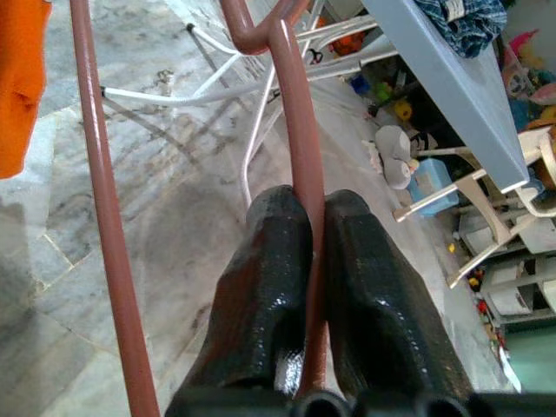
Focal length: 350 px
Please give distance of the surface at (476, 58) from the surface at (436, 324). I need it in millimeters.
about 796 millimeters
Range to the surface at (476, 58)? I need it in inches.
about 27.5 inches
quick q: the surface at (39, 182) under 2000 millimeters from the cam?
yes
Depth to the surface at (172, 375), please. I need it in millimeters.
about 778 millimeters
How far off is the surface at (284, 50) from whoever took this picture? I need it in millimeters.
about 86 millimeters
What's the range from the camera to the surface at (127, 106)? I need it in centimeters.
about 94.1 centimeters
